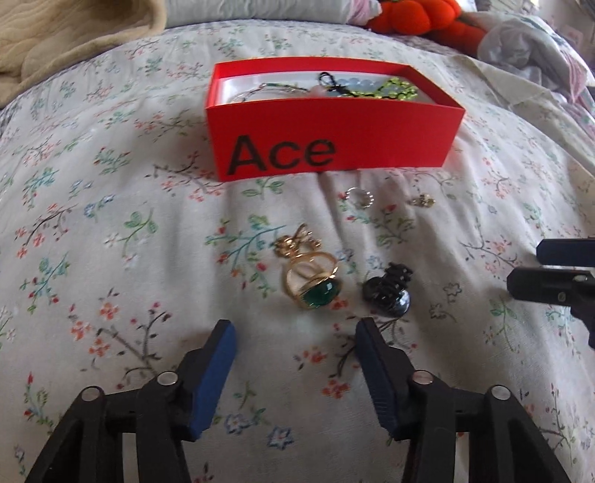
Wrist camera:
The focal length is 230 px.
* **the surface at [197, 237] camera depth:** 14.6 centimeters
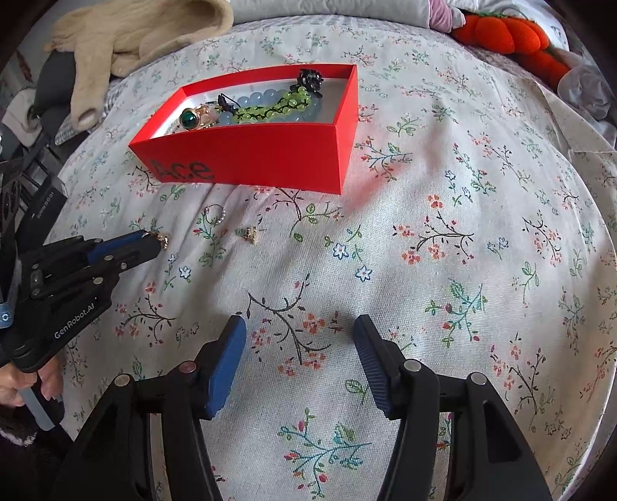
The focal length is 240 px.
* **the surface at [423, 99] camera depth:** 19.2 centimeters
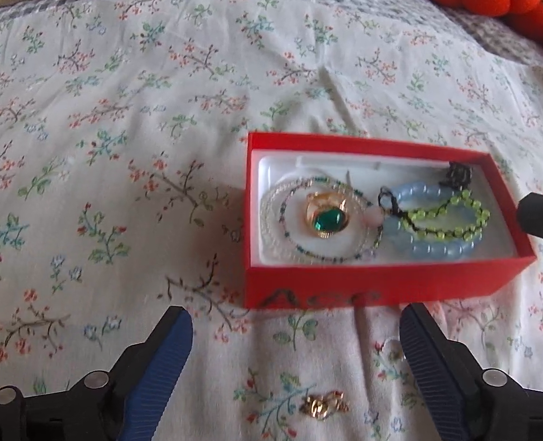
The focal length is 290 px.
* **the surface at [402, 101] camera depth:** 35.6 centimeters
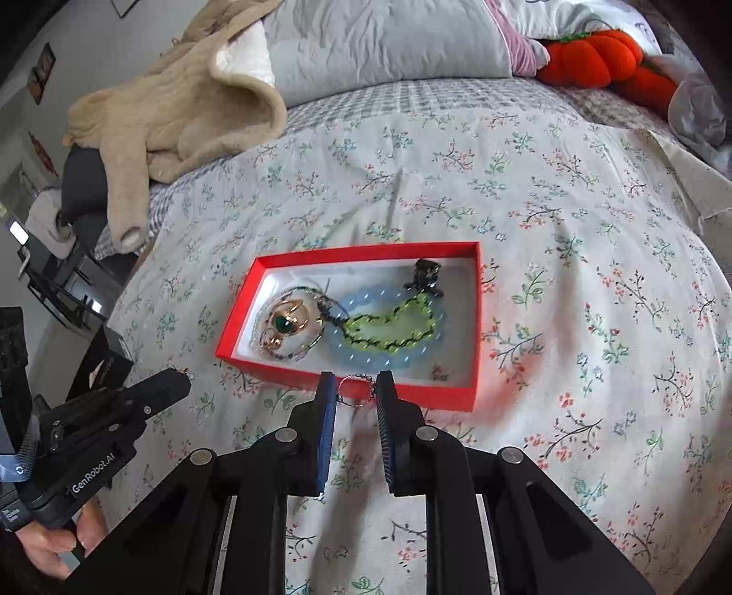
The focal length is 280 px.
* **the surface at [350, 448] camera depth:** 17.7 centimeters
